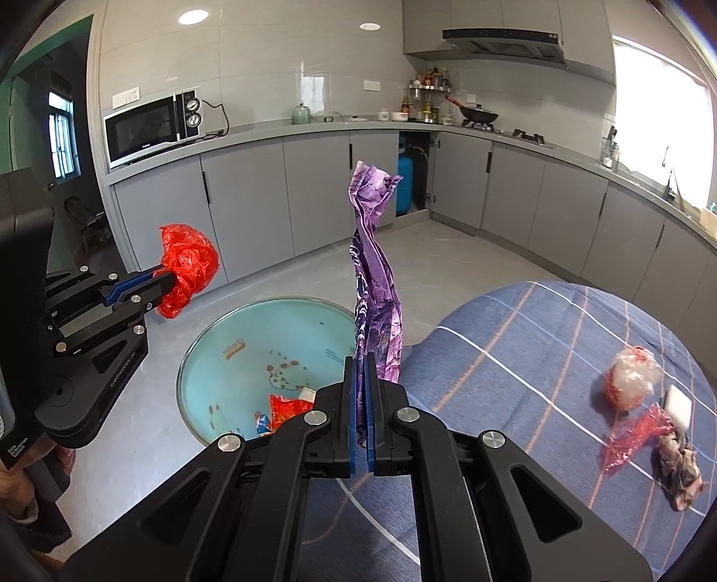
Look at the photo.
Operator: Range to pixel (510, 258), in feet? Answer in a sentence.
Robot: Its depth is about 5.4 feet.
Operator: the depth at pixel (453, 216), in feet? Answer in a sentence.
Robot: It's roughly 6.4 feet from the lens.
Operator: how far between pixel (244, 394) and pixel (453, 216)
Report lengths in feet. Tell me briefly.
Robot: Around 6.5 feet.
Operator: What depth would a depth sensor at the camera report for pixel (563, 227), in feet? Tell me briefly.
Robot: 4.3 feet.
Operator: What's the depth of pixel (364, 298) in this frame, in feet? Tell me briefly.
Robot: About 0.5 feet from the camera.
